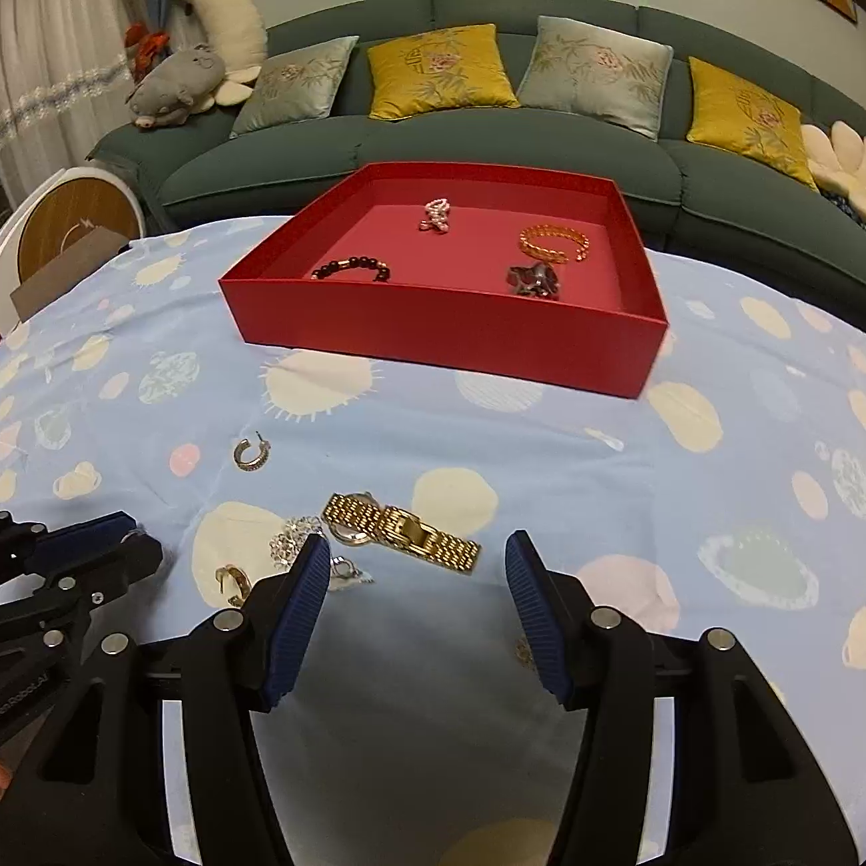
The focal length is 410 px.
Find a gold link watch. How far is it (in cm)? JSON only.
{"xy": [403, 531], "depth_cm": 15.1}
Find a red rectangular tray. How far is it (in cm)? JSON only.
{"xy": [434, 332], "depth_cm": 19.6}
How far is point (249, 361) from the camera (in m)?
0.234
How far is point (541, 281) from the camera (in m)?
0.233
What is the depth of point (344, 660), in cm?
12.7
